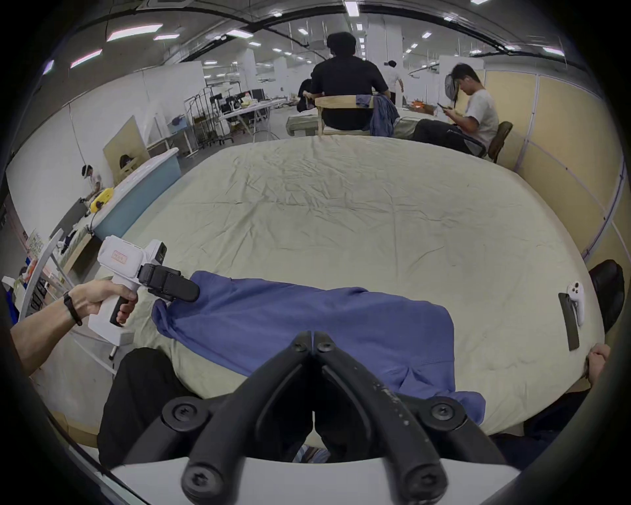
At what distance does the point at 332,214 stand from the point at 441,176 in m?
0.458

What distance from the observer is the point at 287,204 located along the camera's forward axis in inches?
18.34

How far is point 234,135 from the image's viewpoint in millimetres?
3892

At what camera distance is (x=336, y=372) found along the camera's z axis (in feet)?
0.215

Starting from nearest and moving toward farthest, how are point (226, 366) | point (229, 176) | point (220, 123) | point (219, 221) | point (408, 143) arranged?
point (226, 366) → point (219, 221) → point (229, 176) → point (408, 143) → point (220, 123)

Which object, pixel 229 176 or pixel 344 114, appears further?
pixel 344 114

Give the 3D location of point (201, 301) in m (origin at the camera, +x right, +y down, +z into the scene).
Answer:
(-0.205, 0.086, 0.286)

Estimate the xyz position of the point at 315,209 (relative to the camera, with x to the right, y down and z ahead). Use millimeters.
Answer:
(-1, -105, 441)

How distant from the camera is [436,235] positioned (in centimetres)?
34.6

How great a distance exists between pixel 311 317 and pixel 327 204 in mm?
299

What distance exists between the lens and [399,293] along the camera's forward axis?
0.276 metres

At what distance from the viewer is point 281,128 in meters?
4.027

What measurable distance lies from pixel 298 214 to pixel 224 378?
36.4 centimetres

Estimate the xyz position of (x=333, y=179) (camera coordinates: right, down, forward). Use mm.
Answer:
(53, -222, 533)

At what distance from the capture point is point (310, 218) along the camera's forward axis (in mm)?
418

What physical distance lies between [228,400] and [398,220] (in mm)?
422

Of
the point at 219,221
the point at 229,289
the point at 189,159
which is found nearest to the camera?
the point at 229,289

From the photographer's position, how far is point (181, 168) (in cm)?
296.1

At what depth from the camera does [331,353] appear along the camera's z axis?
7.6cm

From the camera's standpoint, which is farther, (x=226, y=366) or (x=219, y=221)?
(x=219, y=221)

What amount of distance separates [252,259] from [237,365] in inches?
7.94

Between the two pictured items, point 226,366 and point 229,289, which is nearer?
point 226,366

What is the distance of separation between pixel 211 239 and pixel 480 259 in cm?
61.5
